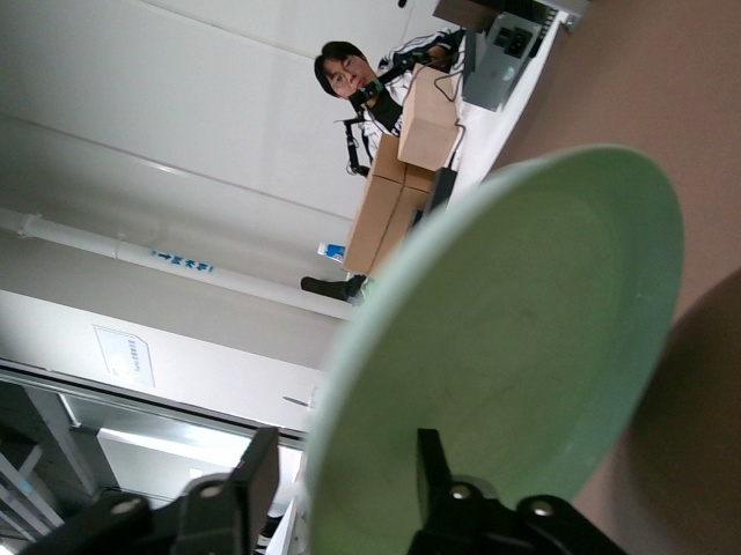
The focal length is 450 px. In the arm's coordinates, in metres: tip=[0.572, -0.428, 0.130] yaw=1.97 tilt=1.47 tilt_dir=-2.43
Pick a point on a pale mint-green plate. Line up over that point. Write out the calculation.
Pale mint-green plate: pixel (511, 330)
Where the gripper would land: (673, 525)
Error right in the image: about 0.054 m (as if seen from straight overhead; perspective puts the point's pixel left of the landing spot)
Error up in the image: about 0.025 m
Image right, in the arm's axes = (cos(yaw), sin(yaw)) = (cos(1.97), sin(1.97)) = (-0.389, 0.921)
Image up, in the arm's axes = (-sin(yaw), cos(yaw)) = (-0.921, -0.389)
Move = error right * image right + error up * image up = 0.054 * (-0.389, 0.921) + 0.025 * (-0.921, -0.389) = (-0.044, 0.040) m
New position = tip + move = (0.572, -0.428) + (-0.044, 0.040) = (0.528, -0.388) m
Length of the move = sqrt((-0.044)^2 + 0.040^2) = 0.059 m
Lined up already (within 0.02 m)? 0.059 >= 0.02, so no
